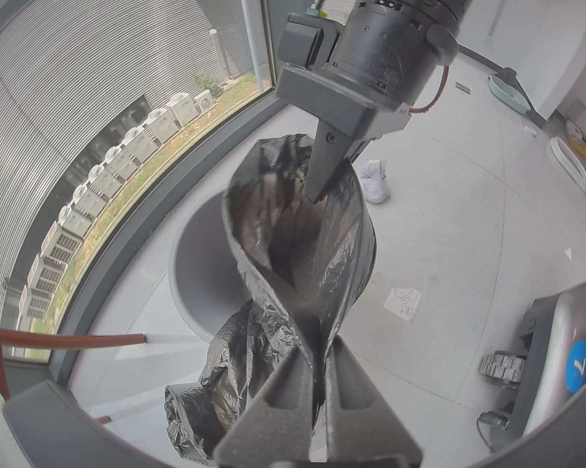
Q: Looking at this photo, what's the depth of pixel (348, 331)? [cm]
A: 38.9cm
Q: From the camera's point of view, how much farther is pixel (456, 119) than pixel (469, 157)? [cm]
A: 9.9cm
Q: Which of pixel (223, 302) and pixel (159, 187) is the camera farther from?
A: Pixel (159, 187)
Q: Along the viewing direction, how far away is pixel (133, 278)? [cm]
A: 48.3cm
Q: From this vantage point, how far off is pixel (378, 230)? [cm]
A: 47.7cm
